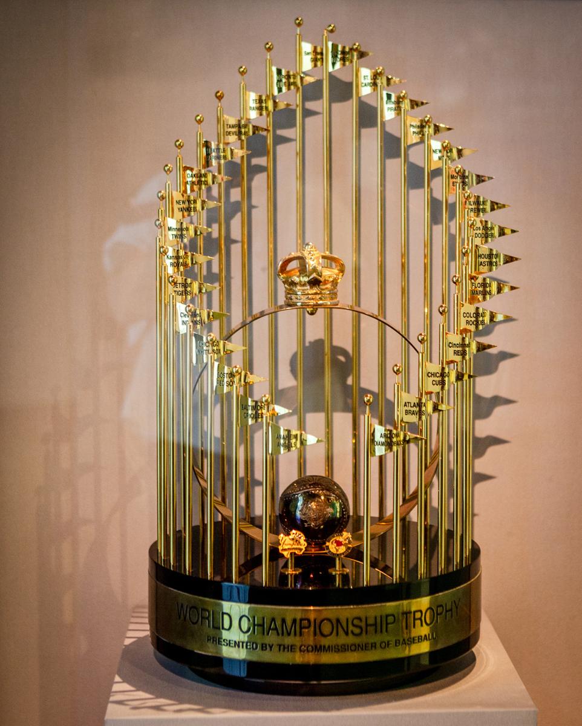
Question: Before the grasp: does the gold crown ornament @ (310,277) fit within a 8 cm grip aperture?
(a) Yes
(b) No
Answer: (a)

Question: width of the world series trophy @ (235,439)?
(a) 29 cm
(b) 51 cm
Answer: (a)

Question: I'm curious how long the gold pole @ (356,279) is.
(a) 74 cm
(b) 112 cm
(c) 49 cm
Answer: (c)

Question: the dark globe sphere @ (314,508), width
(a) 4 cm
(b) 7 cm
Answer: (b)

